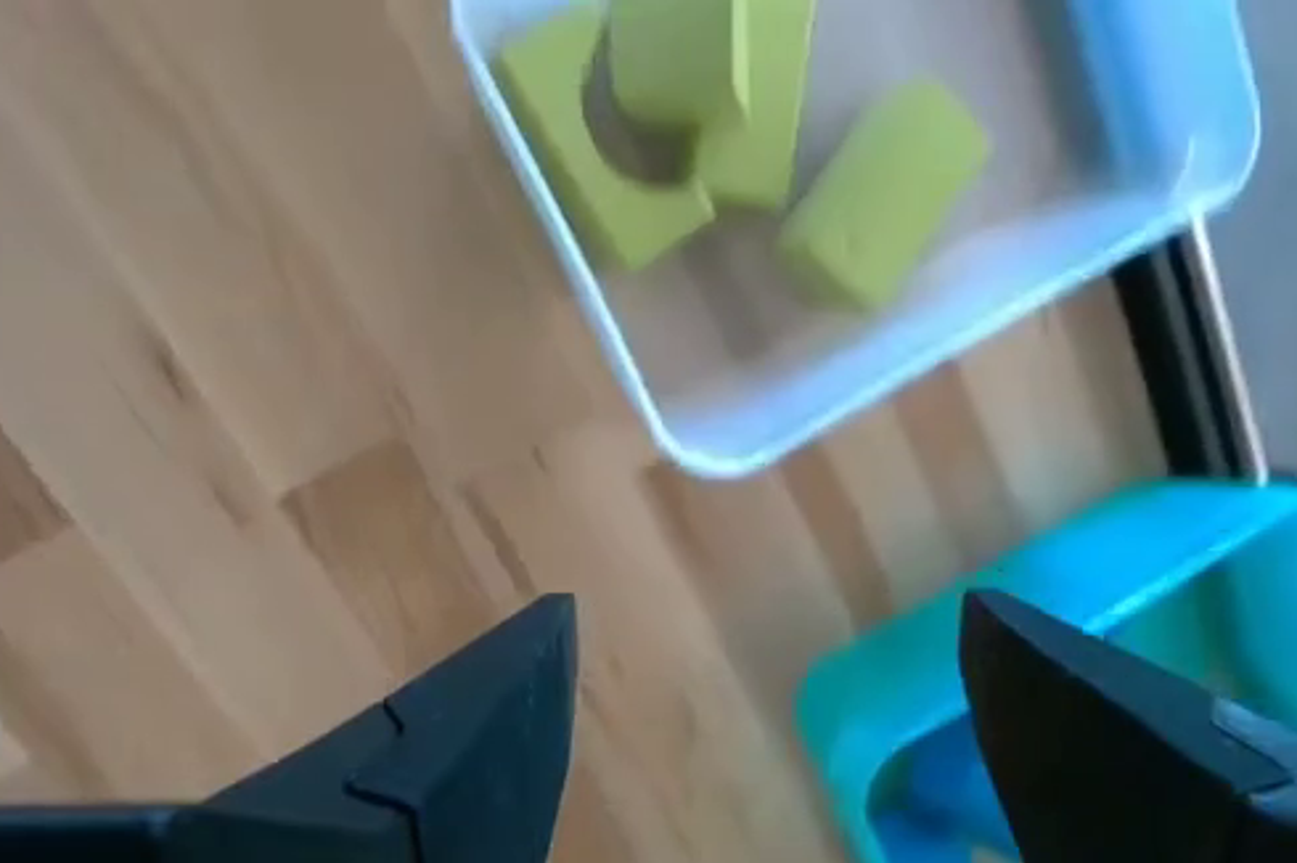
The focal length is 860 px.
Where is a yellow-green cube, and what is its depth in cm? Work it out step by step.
Pixel: (866, 223)
Opposite edges: (832, 160), (937, 230)
Size in the image = sqrt((937 - 832)^2 + (230 - 160)^2) = 126 px
Physical size: about 3.8 cm
Distance from the camera = focal length * physical size / size in the image = 860 * 3.8 / 126 = 25.9 cm
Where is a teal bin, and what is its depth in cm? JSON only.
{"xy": [1200, 546], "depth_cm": 26.2}
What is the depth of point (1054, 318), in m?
0.305
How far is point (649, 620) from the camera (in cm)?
27.8
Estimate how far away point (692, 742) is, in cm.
29.0
